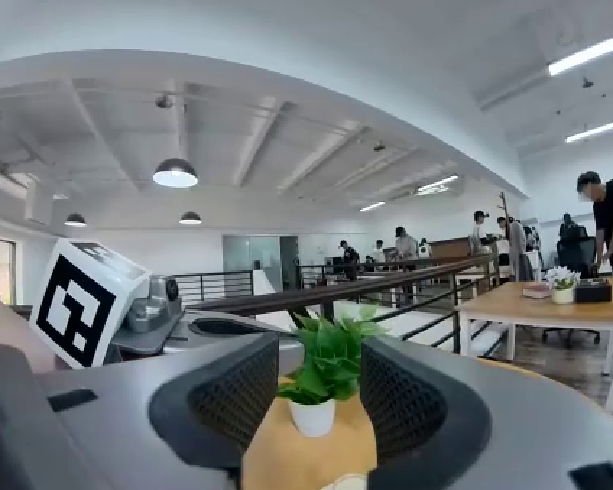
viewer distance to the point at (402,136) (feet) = 6
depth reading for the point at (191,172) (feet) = 7
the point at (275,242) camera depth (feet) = 22
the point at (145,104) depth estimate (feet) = 9
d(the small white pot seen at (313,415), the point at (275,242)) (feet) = 21
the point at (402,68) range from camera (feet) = 5
